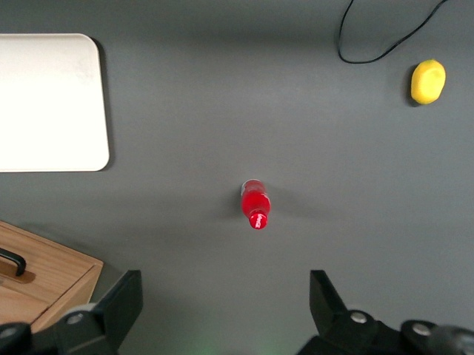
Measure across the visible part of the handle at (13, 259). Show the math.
Real span: about 5.1 cm
Endpoints: (6, 250), (24, 272)
Span in the image = sqrt((24 - 6)^2 + (272 - 250)^2) = 28 px
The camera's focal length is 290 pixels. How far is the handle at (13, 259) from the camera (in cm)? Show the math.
Depth = focal length * real span / span in the image = 290 * 5.1 / 28 = 52.8 cm
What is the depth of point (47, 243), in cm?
62.5
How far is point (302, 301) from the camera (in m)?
0.679
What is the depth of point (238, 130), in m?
0.596
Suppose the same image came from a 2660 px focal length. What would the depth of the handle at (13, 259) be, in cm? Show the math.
Depth = focal length * real span / span in the image = 2660 * 5.1 / 28 = 484.5 cm
